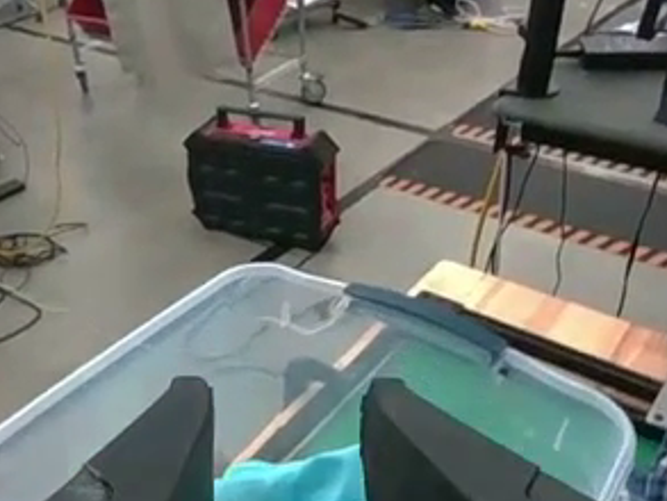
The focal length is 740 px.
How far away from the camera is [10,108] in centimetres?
385.0

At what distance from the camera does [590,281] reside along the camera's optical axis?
2.54 meters

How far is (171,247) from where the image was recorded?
273.8 centimetres

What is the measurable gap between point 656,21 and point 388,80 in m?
2.87

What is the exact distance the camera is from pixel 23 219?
9.611 ft

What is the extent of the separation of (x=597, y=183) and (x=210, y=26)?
178.7 centimetres

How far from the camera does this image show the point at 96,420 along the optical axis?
51.9cm

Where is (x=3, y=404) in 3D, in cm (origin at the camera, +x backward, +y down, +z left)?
(-205.7, 45.7, 98.1)

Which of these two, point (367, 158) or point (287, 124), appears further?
point (367, 158)

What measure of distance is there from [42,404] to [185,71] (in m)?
3.29

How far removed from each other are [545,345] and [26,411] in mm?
671

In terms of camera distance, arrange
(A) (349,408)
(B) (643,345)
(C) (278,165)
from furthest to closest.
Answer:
1. (C) (278,165)
2. (B) (643,345)
3. (A) (349,408)

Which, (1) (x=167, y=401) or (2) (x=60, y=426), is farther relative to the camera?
(2) (x=60, y=426)

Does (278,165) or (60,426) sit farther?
(278,165)

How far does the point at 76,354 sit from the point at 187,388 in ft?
7.58

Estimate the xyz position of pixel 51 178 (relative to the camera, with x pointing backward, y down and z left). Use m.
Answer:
(-3.206, -0.326, 1.282)

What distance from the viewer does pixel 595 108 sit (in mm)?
1191

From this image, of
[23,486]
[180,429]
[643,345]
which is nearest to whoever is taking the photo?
[180,429]

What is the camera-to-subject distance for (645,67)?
129.3 cm

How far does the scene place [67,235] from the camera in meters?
2.82

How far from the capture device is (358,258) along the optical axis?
267.1 cm

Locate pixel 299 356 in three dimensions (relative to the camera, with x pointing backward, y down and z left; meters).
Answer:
(-0.627, 0.090, 0.031)

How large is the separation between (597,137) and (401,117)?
2.56m
